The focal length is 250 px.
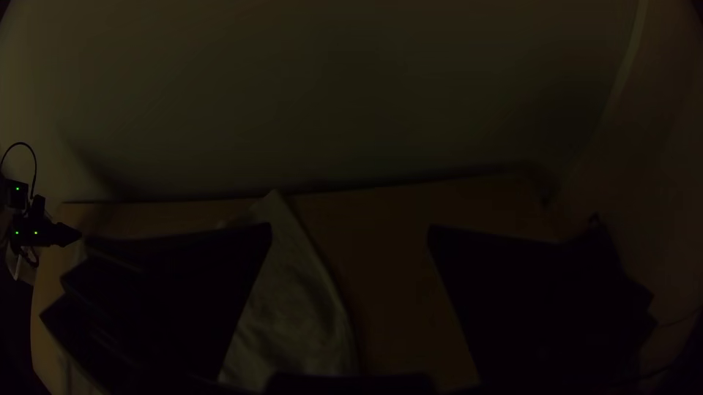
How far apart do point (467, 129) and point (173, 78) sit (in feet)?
1.28

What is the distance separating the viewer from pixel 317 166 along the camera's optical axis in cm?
35.6

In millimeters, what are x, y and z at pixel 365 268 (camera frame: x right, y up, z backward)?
(17, -116, -270)

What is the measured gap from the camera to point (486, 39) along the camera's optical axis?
23.1 centimetres

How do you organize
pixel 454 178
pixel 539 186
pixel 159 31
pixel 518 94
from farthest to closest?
1. pixel 539 186
2. pixel 454 178
3. pixel 518 94
4. pixel 159 31

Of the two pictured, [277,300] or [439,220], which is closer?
[277,300]

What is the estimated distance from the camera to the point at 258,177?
1.189 ft

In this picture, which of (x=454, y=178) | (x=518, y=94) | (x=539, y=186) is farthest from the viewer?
(x=539, y=186)

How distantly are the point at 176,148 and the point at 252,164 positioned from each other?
122 millimetres

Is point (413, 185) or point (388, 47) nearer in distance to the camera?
point (388, 47)

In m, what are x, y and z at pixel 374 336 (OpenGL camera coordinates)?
(0.025, -0.175, -0.215)

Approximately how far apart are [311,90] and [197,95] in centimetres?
14.1

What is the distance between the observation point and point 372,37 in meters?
0.23

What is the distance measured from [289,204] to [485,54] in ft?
1.05

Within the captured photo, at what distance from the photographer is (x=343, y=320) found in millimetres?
229

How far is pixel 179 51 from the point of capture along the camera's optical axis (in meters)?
0.21

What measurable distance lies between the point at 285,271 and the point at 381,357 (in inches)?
5.78

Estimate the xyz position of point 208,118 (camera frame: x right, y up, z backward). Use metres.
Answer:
(-0.179, 0.062, -0.278)

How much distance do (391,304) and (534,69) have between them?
0.35m

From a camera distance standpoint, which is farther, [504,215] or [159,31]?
[504,215]

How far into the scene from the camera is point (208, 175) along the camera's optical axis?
35.0 cm

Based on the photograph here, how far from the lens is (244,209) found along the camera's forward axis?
0.33m

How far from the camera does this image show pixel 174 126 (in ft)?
0.91
